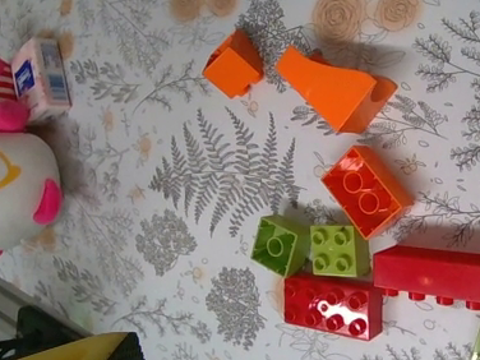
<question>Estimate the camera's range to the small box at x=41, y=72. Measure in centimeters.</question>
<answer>Approximately 48.2 cm.</answer>
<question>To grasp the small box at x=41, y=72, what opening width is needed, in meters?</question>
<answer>Approximately 0.053 m.</answer>
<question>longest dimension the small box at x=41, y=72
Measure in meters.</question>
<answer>Approximately 0.077 m.</answer>
